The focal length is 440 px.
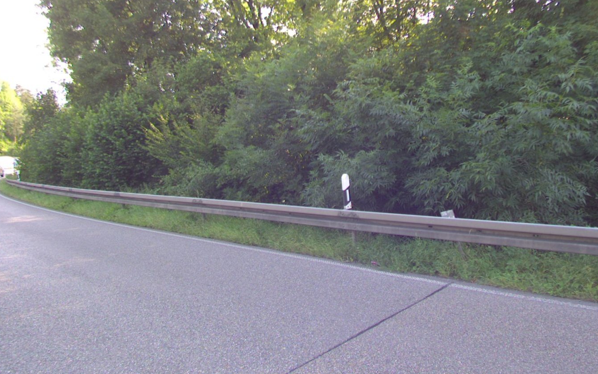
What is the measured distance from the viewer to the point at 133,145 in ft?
55.1

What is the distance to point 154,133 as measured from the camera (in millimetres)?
15332

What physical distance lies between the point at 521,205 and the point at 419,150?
2.20m

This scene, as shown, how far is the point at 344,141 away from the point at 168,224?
173 inches

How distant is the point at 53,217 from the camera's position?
13.1 metres

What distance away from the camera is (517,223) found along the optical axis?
18.0 feet

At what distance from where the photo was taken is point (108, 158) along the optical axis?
683 inches

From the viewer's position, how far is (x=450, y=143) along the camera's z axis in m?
7.31

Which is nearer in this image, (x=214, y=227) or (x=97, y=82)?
(x=214, y=227)

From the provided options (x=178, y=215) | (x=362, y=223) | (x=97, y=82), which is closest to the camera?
(x=362, y=223)

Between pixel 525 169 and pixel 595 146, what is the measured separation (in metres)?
1.84

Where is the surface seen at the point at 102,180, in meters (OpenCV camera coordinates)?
(-7.41, -0.24, 16.65)

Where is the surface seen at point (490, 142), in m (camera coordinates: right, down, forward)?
(2.94, -0.68, 6.85)

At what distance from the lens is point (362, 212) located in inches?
304

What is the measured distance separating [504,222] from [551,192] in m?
1.35

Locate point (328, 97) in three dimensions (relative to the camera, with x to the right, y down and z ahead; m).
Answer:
(0.73, -2.18, 11.03)

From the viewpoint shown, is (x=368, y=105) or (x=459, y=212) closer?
(x=459, y=212)

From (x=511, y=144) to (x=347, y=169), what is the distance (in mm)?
2697

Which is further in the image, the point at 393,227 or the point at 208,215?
the point at 208,215

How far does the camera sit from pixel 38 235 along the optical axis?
31.4 feet

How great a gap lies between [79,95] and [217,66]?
13.4 metres

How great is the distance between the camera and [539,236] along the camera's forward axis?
539cm

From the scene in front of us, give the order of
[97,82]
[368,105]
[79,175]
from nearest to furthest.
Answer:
[368,105]
[79,175]
[97,82]
